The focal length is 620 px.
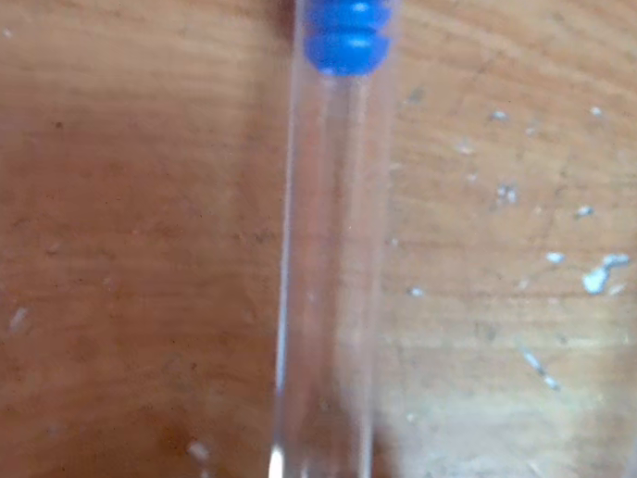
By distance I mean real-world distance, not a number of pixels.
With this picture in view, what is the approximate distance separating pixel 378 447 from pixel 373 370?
1.2cm

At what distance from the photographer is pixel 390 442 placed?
4.18 inches

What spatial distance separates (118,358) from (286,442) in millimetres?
29

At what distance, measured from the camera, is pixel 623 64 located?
0.363 ft

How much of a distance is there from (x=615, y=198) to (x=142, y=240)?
7.8 cm

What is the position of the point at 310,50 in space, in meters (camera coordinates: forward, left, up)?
(0.093, 0.002, 0.027)

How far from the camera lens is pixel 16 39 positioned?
85mm

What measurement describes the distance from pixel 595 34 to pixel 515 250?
3.6 cm

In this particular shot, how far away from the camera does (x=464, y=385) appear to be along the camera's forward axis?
0.109m

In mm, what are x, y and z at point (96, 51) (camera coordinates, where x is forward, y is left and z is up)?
(89, 34, 27)

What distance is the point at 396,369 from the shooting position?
0.346ft

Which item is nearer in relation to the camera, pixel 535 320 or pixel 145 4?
pixel 145 4

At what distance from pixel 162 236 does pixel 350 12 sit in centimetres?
4.2

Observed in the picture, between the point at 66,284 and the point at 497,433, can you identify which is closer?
the point at 66,284

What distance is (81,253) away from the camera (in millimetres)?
91

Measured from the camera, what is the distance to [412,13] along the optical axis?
101mm

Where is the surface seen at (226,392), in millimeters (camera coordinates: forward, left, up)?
(99, 15, -22)

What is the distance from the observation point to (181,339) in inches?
3.78

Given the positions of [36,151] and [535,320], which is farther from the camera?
[535,320]

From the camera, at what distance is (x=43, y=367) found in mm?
91

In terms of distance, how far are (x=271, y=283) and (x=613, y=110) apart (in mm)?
63
